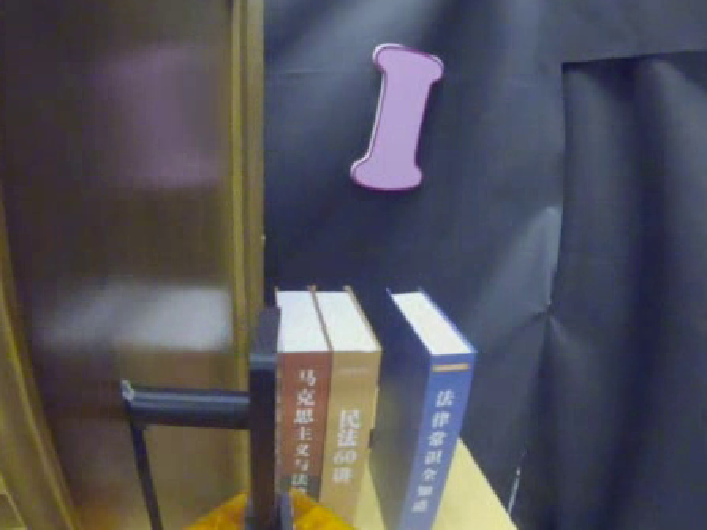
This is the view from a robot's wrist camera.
Query: How far back from the lens is the point at (385, 310), in inches?
Result: Maybe 21.2 inches.
Query: Is the point at (285, 53) farther from the camera than the point at (461, 326)?
Result: nope
Query: What's the depth of the point at (312, 18) in this frame, in inches?
Result: Its depth is about 31.0 inches.
Query: Looking at this photo, what's the depth of the point at (529, 315), in inches?
Result: It's roughly 40.1 inches from the lens.
Query: At what distance from the camera does the point at (560, 116) appear, in inches?
Result: Approximately 36.8 inches.
Query: Estimate the distance that separates the point at (312, 18) and the point at (461, 326). Answer in inches.
Result: Estimated: 28.7 inches.
Query: Camera distance of the point at (533, 89), in inches?
Result: Looks like 36.1 inches.
